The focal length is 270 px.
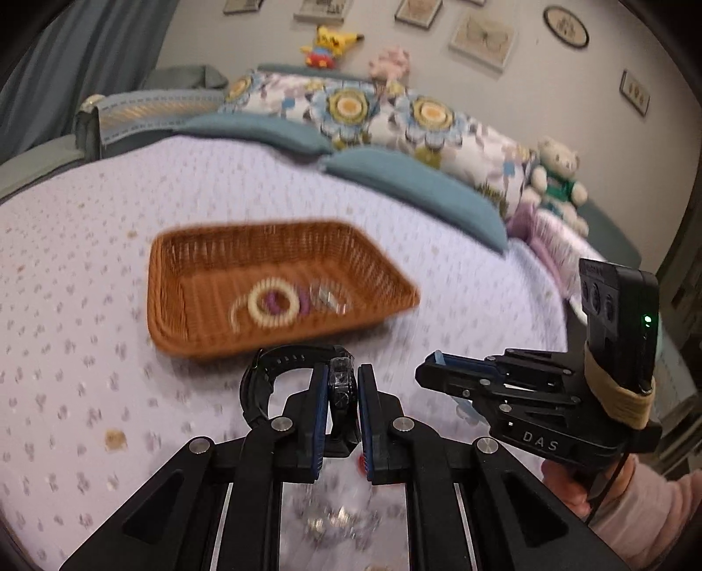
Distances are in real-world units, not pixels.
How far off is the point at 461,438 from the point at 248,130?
0.99 metres

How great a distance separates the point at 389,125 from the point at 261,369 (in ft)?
3.33

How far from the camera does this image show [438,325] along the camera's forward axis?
0.38 metres

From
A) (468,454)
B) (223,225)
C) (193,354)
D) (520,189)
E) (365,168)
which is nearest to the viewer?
(468,454)

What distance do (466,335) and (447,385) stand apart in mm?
254

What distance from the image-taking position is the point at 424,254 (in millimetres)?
584

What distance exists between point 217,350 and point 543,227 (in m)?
1.01

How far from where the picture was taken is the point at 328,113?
2.833ft

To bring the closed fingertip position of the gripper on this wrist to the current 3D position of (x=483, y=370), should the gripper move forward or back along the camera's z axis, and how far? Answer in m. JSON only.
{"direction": "forward", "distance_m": 0.036}

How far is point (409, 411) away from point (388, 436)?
0.21 metres

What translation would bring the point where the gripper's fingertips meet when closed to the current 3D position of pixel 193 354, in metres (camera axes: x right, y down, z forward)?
(-0.114, 0.006, 0.047)

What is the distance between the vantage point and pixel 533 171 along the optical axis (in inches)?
34.48

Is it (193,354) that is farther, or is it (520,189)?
(520,189)

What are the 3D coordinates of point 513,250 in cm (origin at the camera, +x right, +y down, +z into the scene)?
(55.3, -16.5, 75.8)

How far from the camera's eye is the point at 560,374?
13.9cm

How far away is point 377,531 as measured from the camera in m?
0.15

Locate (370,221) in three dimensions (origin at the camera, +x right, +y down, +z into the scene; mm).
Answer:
(60, -185, 620)

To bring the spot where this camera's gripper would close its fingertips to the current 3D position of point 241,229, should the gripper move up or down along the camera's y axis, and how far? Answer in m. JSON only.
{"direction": "up", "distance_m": 0.125}

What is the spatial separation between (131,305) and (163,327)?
0.397 feet

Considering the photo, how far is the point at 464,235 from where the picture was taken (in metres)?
0.73

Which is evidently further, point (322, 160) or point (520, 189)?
point (520, 189)

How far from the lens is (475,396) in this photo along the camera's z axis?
0.14 meters

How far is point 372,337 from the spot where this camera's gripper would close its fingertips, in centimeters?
20.3

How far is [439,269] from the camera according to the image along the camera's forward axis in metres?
0.56

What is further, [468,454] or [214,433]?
[214,433]

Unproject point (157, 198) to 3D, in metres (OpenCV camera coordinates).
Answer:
(-0.385, -0.207, 0.426)

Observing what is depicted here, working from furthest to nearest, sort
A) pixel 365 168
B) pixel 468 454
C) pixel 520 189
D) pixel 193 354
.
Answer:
pixel 520 189
pixel 365 168
pixel 193 354
pixel 468 454
